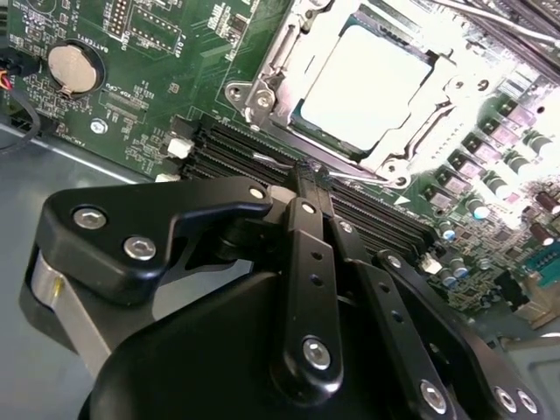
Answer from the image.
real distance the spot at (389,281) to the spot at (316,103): 8.6 cm.
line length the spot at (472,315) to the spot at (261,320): 22.0 cm.
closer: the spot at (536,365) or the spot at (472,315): The spot at (536,365).
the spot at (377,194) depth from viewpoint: 18.5 cm.
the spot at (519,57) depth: 14.4 cm.
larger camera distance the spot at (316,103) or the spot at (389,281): The spot at (316,103).
